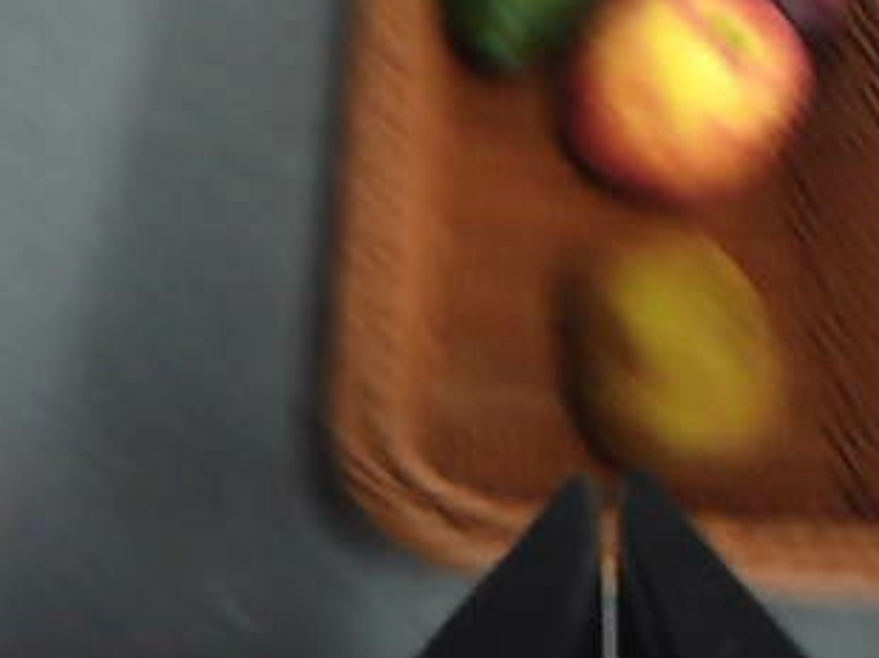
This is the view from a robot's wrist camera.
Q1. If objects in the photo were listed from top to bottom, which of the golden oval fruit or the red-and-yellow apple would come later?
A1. The golden oval fruit

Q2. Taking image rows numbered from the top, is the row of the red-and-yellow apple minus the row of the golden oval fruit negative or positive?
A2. Negative

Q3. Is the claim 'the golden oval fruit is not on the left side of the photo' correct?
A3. Yes

